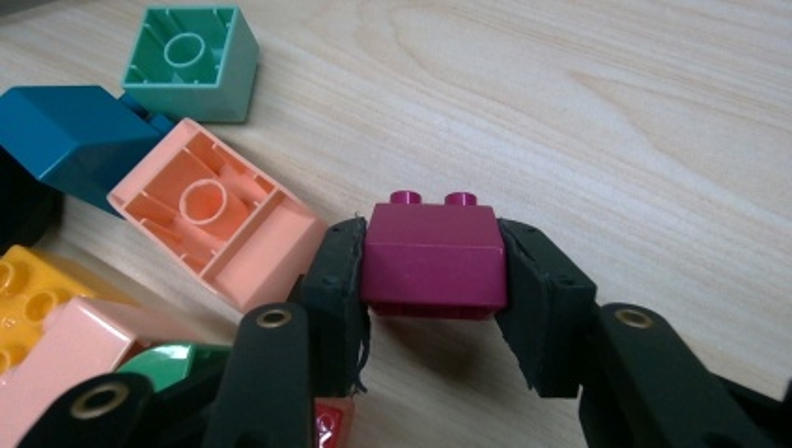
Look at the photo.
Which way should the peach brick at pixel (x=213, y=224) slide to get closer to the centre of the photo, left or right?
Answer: Right
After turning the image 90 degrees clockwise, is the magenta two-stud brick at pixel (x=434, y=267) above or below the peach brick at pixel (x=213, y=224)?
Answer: Below
